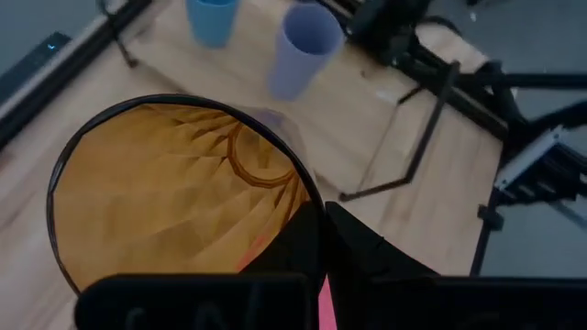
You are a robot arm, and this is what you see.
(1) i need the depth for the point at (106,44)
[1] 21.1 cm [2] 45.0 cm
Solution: 2
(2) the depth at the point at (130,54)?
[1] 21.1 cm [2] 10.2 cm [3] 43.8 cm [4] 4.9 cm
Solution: 3
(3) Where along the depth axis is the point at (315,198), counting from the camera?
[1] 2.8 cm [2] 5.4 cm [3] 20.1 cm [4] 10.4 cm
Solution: 4
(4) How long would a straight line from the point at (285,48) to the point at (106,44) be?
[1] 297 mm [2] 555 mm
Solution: 1
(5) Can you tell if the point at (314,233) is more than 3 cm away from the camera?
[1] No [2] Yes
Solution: 2
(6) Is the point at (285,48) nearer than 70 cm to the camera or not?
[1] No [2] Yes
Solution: 2
